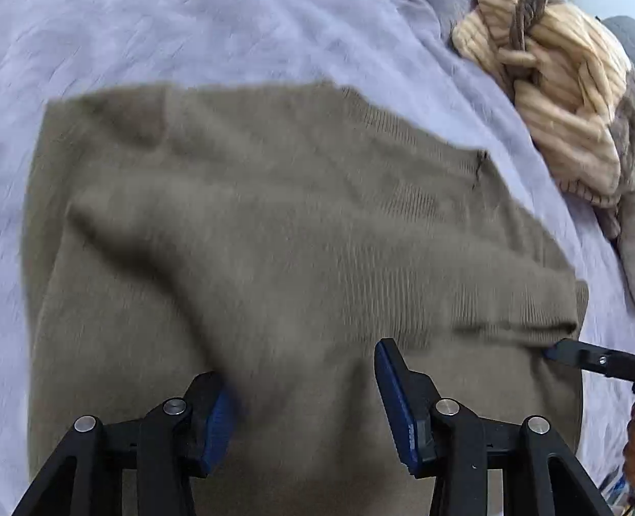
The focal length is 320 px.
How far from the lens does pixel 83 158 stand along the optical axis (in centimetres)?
11.1

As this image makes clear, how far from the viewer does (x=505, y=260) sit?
0.549 ft

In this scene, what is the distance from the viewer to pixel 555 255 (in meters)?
0.263

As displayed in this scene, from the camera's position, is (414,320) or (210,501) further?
(414,320)

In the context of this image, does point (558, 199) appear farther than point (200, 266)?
Yes

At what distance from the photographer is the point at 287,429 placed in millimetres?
108

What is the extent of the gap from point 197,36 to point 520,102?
1.173 feet

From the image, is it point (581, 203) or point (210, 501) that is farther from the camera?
point (581, 203)

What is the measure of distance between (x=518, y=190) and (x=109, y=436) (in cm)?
35.1

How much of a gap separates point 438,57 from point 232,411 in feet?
1.135

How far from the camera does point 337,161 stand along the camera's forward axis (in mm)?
167

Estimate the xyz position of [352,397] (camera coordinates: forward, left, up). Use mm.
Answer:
(118, -14, -56)

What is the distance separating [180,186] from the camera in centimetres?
11.4

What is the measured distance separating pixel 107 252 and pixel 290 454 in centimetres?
10.5

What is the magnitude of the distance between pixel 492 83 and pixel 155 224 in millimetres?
392

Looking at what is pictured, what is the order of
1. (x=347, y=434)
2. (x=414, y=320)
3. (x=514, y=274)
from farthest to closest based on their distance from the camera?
(x=514, y=274) > (x=414, y=320) > (x=347, y=434)

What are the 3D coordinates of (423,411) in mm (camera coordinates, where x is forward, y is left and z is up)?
(76, -29, -42)

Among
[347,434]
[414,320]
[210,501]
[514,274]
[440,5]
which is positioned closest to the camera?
[210,501]

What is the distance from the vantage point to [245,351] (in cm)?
10.5

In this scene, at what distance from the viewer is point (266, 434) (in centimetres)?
10.5

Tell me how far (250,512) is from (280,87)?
209 millimetres

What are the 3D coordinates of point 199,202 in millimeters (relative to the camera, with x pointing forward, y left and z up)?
(113, 45, 21)

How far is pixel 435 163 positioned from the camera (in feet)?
0.672
